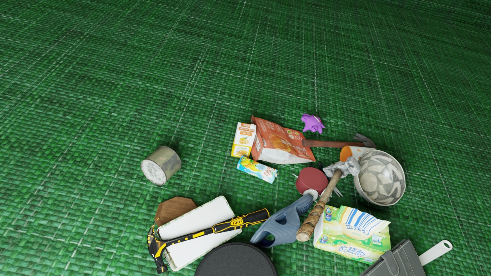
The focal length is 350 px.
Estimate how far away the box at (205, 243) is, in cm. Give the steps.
Edge pixels: (163, 252), (234, 216)
Physical span across the line of sight ≈ 20.2 cm
Span in the image = √((234 − 163)² + (252 − 216)²) = 80 px
Distance from the camera = focal length × physical span ÷ span in the image = 350 × 20.2 ÷ 80 = 88.4 cm
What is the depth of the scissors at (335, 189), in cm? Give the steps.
Edge pixels: (311, 164), (342, 196)
Physical span across the line of sight ≈ 14.8 cm
Span in the image = √((342 − 311)² + (196 − 164)²) = 45 px
Distance from the camera = focal length × physical span ÷ span in the image = 350 × 14.8 ÷ 45 = 115.1 cm
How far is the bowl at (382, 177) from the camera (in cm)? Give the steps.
Edge pixels: (379, 150), (379, 205)
Physical span across the line of sight ≈ 18.0 cm
Span in the image = 205 − 150 = 55 px
Distance from the camera = focal length × physical span ÷ span in the image = 350 × 18.0 ÷ 55 = 114.5 cm
